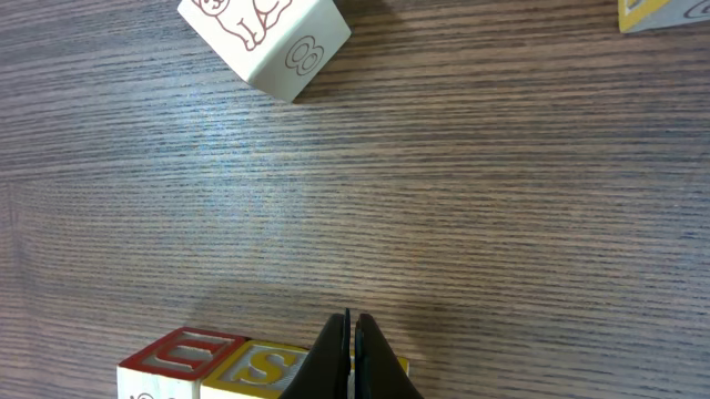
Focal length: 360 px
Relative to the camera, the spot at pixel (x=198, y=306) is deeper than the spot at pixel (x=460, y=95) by 3.0 centimetres.
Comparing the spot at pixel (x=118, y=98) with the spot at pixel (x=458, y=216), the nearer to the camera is the spot at pixel (x=458, y=216).
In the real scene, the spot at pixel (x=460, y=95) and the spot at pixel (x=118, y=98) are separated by 12.9 centimetres, point to point.
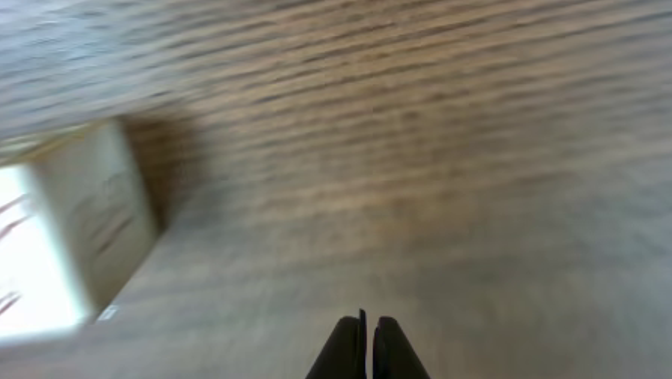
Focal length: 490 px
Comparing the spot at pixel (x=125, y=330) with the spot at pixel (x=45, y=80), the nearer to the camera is the spot at pixel (x=45, y=80).
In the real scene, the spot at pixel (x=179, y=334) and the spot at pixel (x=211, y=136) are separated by 5.4 centimetres, point to point.
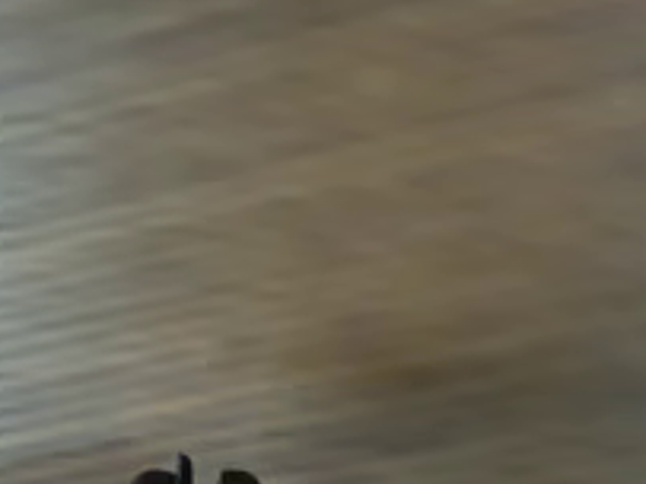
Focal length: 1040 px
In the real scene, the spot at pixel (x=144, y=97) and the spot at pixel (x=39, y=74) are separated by 1.2 centimetres, point to point.
